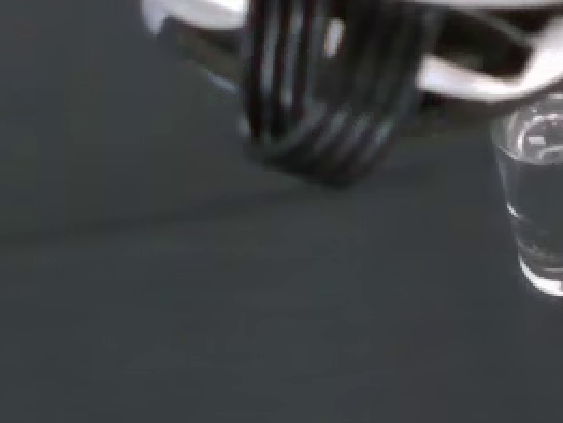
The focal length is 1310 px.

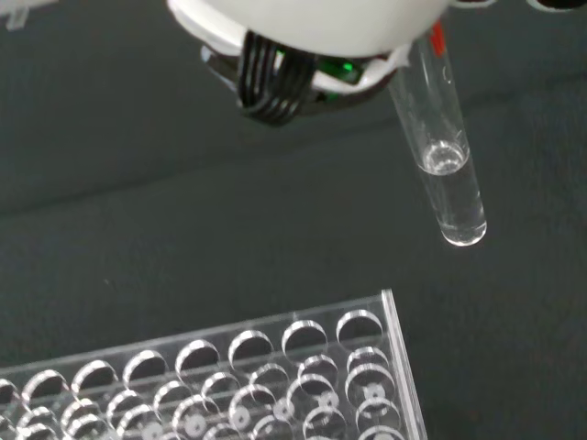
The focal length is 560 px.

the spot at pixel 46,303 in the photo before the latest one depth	510 mm.
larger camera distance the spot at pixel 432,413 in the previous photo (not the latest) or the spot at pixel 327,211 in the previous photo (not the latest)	The spot at pixel 327,211 in the previous photo (not the latest).
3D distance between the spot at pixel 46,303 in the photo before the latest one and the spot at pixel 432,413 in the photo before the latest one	157 mm.
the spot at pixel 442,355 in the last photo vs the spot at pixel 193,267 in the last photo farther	The spot at pixel 193,267 in the last photo.
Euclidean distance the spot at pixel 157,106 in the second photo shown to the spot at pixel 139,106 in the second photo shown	16 mm.
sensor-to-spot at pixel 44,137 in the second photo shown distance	486 mm.
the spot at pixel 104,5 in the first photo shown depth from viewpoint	636 mm.
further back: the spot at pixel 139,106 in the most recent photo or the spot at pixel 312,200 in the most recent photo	The spot at pixel 139,106 in the most recent photo.
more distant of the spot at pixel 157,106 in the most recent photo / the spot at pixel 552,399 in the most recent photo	The spot at pixel 157,106 in the most recent photo.
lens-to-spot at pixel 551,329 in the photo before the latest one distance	482 mm.
